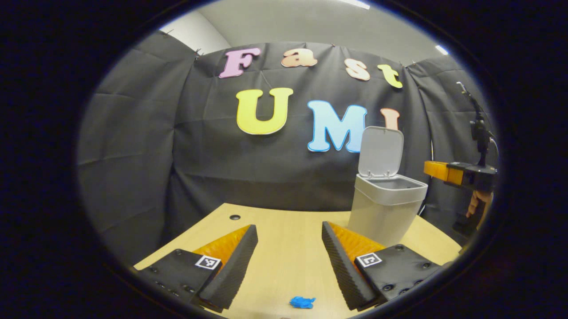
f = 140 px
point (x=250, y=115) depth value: 0.779 meters
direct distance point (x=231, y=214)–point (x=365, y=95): 1.190 meters
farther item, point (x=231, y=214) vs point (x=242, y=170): point (x=242, y=170)
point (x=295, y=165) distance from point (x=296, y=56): 0.896 meters
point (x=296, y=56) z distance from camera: 0.738 meters
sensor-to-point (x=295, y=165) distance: 0.796 meters
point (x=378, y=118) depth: 0.755 meters
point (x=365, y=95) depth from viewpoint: 0.742 meters
